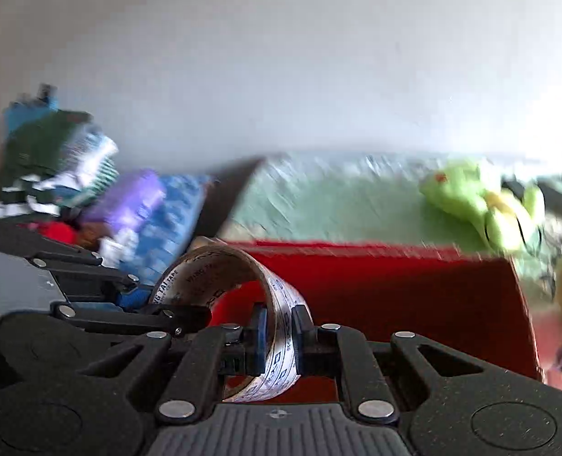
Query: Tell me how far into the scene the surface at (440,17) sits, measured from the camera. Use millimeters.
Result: 475mm
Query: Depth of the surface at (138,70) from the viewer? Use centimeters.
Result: 66.7cm
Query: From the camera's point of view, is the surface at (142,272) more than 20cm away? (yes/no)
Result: Yes
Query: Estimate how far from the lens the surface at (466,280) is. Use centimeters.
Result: 29.2cm
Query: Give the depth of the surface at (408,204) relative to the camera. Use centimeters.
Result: 54.0cm
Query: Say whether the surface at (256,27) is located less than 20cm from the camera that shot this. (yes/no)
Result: No
